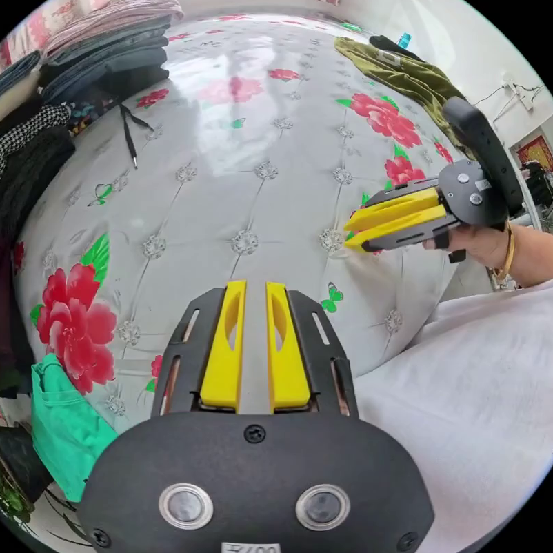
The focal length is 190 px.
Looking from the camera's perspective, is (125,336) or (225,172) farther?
(225,172)

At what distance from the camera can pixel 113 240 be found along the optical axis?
232 millimetres

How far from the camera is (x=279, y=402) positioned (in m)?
0.060

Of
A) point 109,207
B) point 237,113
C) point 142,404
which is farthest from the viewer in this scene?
point 237,113

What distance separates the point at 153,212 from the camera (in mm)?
249

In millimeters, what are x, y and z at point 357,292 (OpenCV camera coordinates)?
(117, 22, 267)

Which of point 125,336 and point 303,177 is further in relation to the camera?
point 303,177

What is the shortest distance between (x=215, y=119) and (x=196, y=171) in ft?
0.463

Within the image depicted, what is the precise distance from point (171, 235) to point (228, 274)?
0.103 metres

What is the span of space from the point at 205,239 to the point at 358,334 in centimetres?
25.3

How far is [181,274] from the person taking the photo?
0.241 m

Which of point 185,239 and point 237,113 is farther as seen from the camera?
point 237,113

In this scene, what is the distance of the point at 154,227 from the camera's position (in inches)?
9.67

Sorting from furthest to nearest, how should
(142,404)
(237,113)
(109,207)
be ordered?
(237,113), (109,207), (142,404)

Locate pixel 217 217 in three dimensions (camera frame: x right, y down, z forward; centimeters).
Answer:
(-8.3, -8.5, 26.1)

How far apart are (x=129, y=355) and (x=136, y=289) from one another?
9.7 cm

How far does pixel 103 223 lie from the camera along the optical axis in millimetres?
233

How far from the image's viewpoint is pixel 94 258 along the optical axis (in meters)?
0.221

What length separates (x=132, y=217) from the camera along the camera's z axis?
24.3 centimetres

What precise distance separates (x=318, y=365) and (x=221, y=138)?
372 mm

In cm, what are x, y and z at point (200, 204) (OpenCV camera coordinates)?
(-11.1, -10.8, 26.1)

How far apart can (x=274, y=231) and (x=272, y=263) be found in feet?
0.152

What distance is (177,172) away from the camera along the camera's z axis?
266mm
